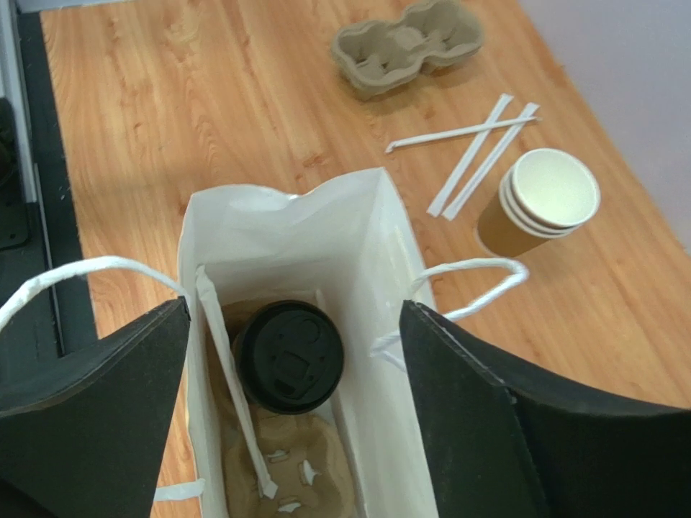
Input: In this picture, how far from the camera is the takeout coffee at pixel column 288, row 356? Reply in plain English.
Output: Approximately 14.0 inches.
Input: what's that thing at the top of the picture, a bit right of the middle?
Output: it's a brownish-grey molded pulp drink carrier.
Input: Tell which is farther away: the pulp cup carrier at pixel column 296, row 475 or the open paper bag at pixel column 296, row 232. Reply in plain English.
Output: The more distant is the pulp cup carrier.
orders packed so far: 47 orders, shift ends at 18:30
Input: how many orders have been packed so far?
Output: 47 orders have been packed so far.
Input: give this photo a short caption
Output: black-lidded cup inside a white paper bag
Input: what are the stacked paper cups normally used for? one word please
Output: drinking
